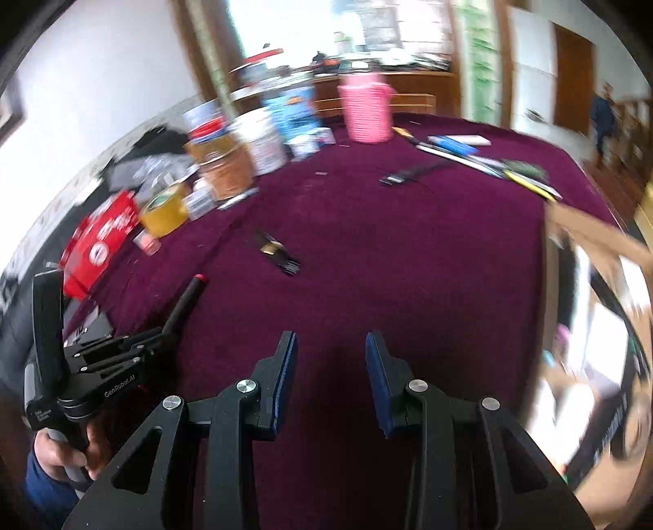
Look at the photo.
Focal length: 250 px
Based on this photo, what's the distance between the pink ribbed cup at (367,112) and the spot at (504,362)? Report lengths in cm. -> about 43.6 centimetres
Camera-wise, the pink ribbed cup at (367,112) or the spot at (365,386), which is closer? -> the spot at (365,386)
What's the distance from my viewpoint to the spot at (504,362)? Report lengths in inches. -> about 5.9 inches
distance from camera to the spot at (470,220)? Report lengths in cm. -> about 25.3 centimetres
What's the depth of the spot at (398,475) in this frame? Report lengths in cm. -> about 12.0 centimetres
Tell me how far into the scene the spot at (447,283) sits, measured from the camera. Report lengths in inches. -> about 8.2 inches
